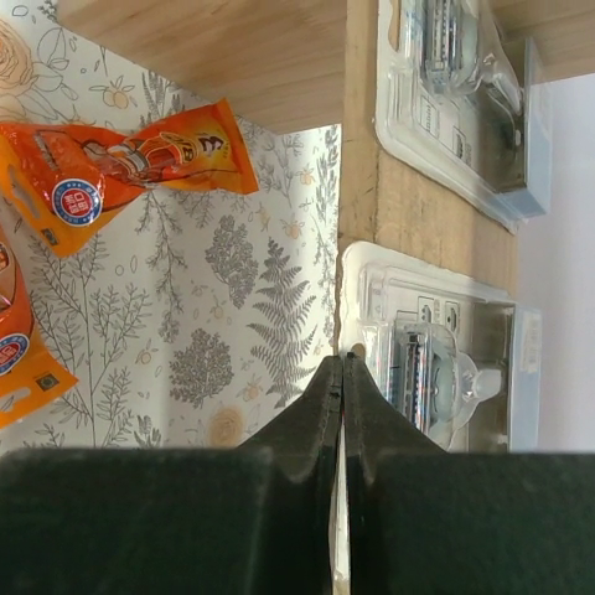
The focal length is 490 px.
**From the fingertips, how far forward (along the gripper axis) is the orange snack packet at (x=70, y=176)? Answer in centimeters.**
approx. 13.5 centimetres

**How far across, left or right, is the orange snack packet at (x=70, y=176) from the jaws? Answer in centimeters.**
left: 14.7 centimetres

